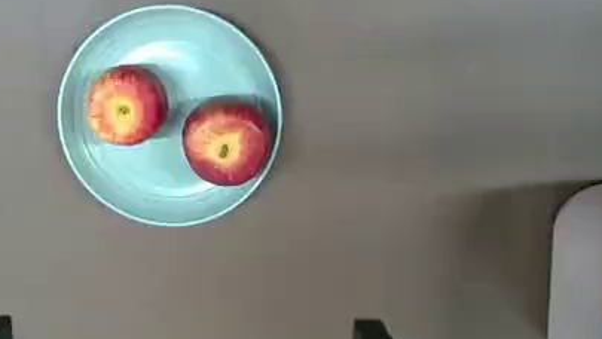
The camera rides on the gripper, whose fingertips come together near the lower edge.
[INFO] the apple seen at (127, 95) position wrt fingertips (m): left: 0.070, up: 0.047, forward: 0.321
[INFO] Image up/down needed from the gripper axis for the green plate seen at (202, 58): up
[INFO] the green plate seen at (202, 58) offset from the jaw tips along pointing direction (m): 0.376
